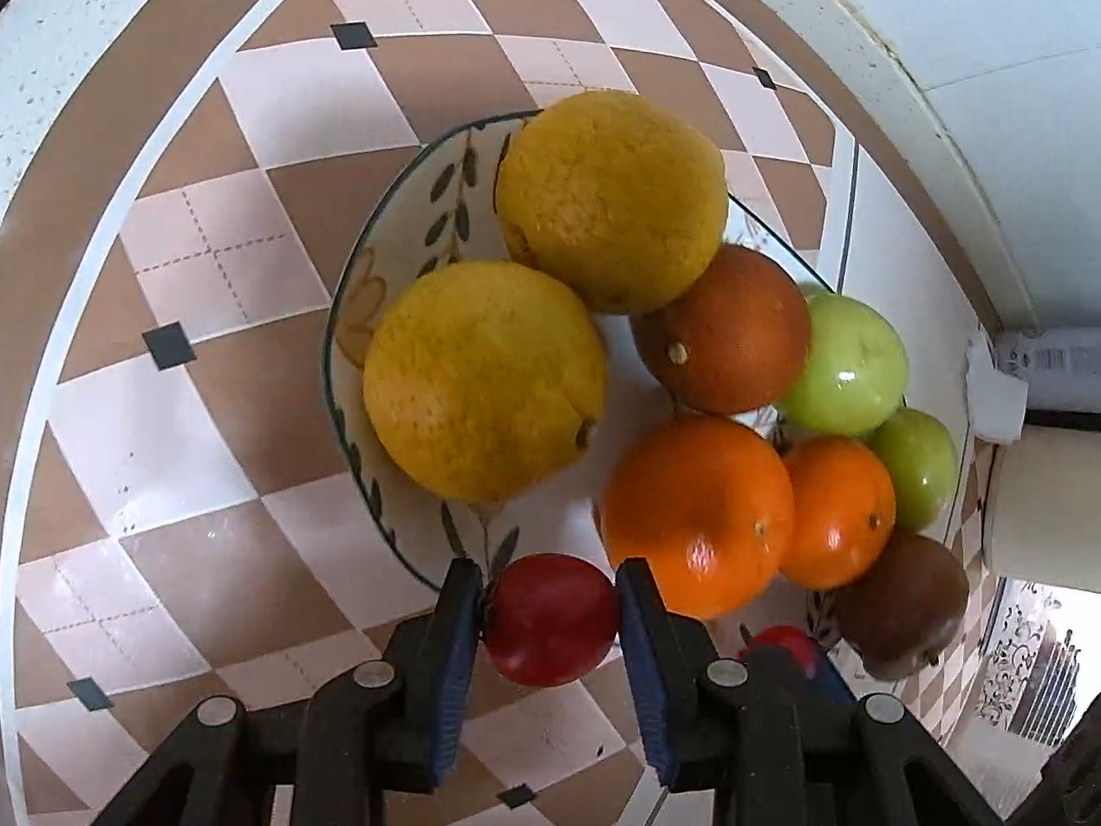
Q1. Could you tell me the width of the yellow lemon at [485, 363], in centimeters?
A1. ~5.3 centimetres.

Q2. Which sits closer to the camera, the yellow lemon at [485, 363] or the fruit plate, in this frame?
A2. The yellow lemon.

